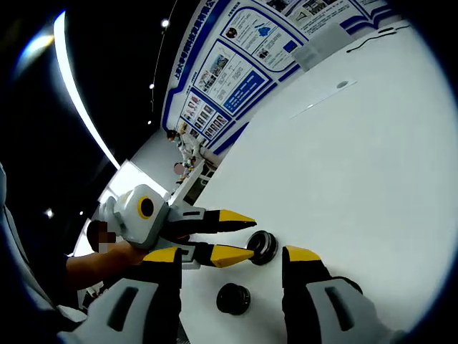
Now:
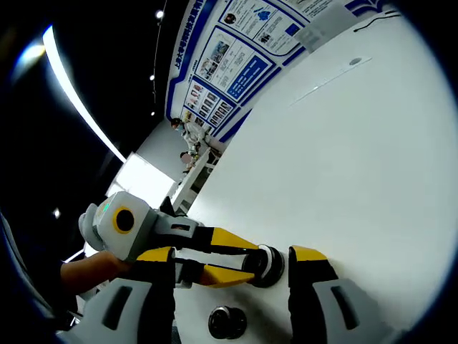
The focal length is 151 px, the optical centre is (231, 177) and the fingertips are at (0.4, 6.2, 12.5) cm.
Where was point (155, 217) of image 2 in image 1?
[168, 209]
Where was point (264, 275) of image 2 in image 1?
[263, 252]
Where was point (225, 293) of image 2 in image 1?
[231, 272]
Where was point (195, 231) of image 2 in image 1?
[205, 214]
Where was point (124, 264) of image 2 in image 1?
[138, 254]
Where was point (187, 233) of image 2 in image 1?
[198, 217]
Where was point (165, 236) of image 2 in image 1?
[178, 223]
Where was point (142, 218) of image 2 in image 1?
[159, 208]
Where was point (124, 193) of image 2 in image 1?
[145, 186]
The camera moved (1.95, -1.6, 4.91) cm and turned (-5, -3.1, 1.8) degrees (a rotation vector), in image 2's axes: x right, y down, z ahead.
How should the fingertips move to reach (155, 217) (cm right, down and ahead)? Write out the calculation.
Same point in image 1: (168, 209)
Lens distortion: too large to triangulate
Estimated depth ≈ 16.5 cm
Right of the camera ≈ -9.4 cm
Down from the camera ≈ 4.9 cm
From the fingertips = (right, down, depth) − fingertips = (-9.4, 4.9, 16.5) − (0.4, 6.2, 12.5) = (-9.8, -1.3, 4.0) cm
Between the fingers? no
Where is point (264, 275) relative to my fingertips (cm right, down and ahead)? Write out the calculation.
Same point in image 1: (263, 252)
Lens distortion: too large to triangulate
Estimated depth ≈ 10.7 cm
Right of the camera ≈ 2.8 cm
Down from the camera ≈ 8.3 cm
From the fingertips = (right, down, depth) − fingertips = (2.8, 8.3, 10.7) − (0.4, 6.2, 12.5) = (2.4, 2.1, -1.8) cm
Between the fingers? no
